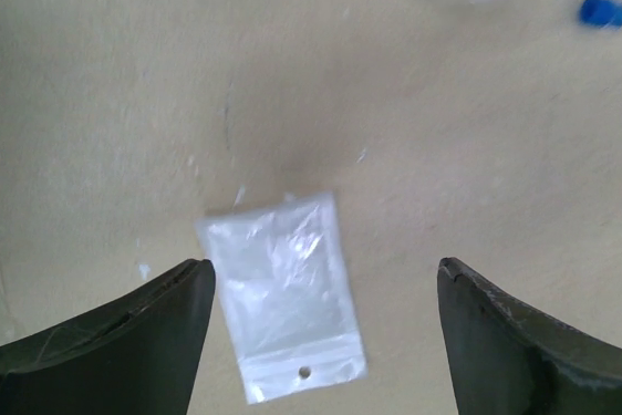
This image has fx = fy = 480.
### What's the sideways correction so the jaws line up with the white packet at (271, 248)?
(A) right: 3 cm
(B) left: 3 cm
B

### Tell me how much farther the gripper must advance to line up with the white packet.
(A) 3 cm
(B) 4 cm
(C) 2 cm
B

